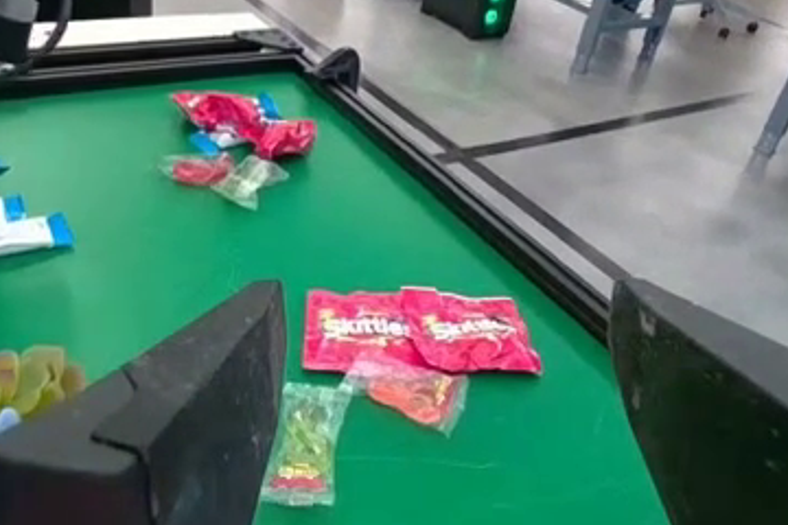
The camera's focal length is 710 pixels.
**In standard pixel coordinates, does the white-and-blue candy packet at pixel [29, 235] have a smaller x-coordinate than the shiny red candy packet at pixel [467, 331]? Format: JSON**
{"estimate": "yes"}

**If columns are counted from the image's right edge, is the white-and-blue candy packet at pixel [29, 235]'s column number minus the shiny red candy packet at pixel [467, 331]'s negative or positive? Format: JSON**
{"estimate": "positive"}

